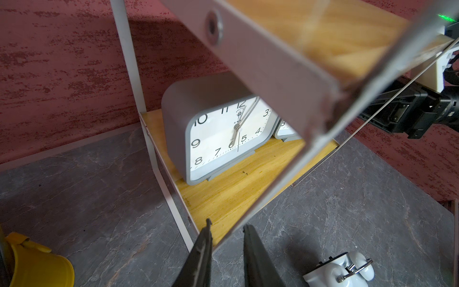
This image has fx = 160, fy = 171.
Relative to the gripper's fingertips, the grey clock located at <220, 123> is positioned 0.7 centimeters to the left, 3.3 centimeters up and 8.6 centimeters forward.
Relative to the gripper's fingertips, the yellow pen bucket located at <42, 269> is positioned 21.3 centimeters to the left, 11.7 centimeters down and 4.1 centimeters forward.
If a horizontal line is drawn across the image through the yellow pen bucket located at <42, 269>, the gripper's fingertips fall above it.
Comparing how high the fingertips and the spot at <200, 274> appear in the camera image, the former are higher.
